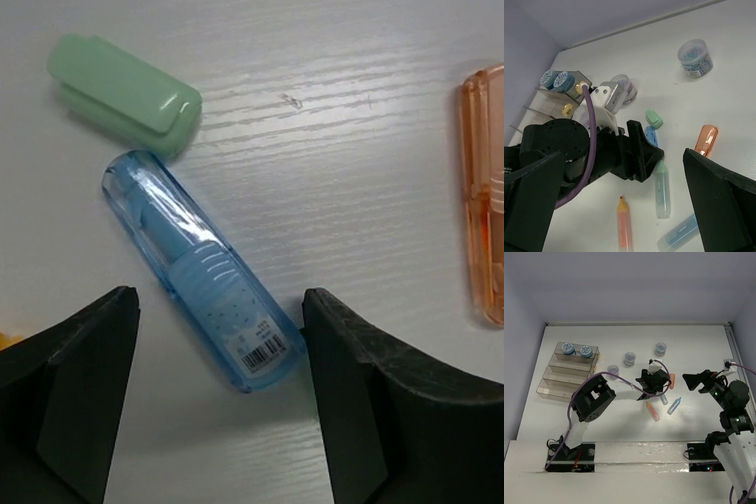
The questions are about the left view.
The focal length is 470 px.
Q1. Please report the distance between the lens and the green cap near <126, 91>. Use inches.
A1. about 5 in

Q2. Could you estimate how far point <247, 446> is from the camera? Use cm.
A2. about 16 cm

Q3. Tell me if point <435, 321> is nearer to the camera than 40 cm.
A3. yes

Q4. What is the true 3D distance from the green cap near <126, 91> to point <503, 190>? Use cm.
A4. about 12 cm

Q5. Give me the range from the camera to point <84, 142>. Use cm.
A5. about 15 cm

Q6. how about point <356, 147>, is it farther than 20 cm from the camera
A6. no

